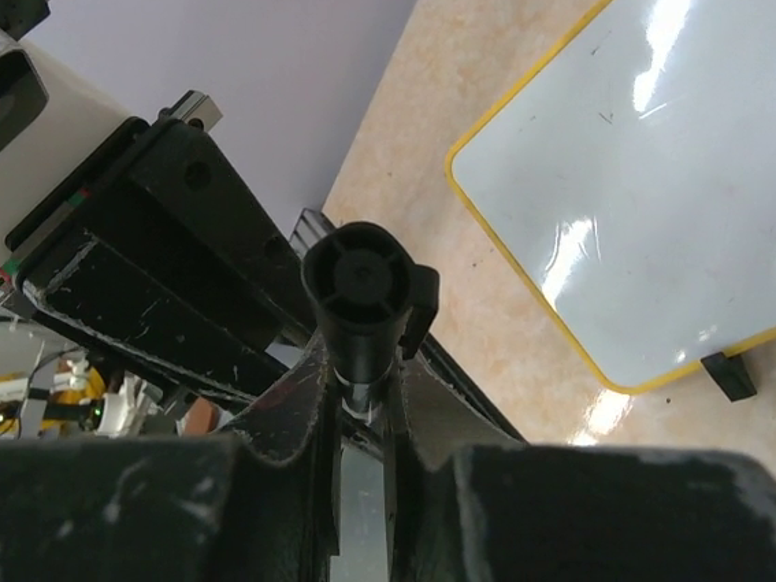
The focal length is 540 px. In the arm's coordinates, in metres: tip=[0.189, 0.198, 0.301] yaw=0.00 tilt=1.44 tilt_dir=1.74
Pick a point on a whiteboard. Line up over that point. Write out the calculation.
Whiteboard: at (642, 178)
Going straight down, the gripper lands at: (772, 437)
Gap right in the picture ≈ 0.005 m, after correcting for the viewing angle (in raw pixels, the point is left of the landing spot)
Gap up in the picture ≈ 0.138 m
Picture right, in the arm's axes = (cos(yaw), sin(yaw)) = (cos(0.00), sin(0.00)) = (1.000, 0.000)
Picture up, in the arm's axes = (-sin(yaw), cos(yaw)) = (0.000, 1.000)
Move = gap right × picture right + gap up × picture up = 0.005 × (1.000, 0.000) + 0.138 × (0.000, 1.000) = (0.005, 0.138) m
New position = tip + move = (0.189, 0.198) + (0.005, 0.138) = (0.194, 0.336) m
Length of the move = √(0.005² + 0.138²) = 0.138 m
Lined up before the move (within 0.02 m)? 0.138 ≥ 0.02, so no
